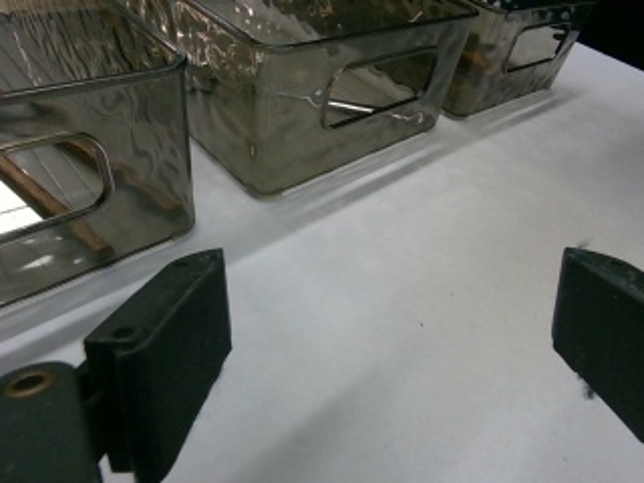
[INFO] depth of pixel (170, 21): 20.8 cm
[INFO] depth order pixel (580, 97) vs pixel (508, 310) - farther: Pixel (580, 97)
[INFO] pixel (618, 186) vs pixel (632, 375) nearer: Pixel (632, 375)
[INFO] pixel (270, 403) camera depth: 14.9 cm
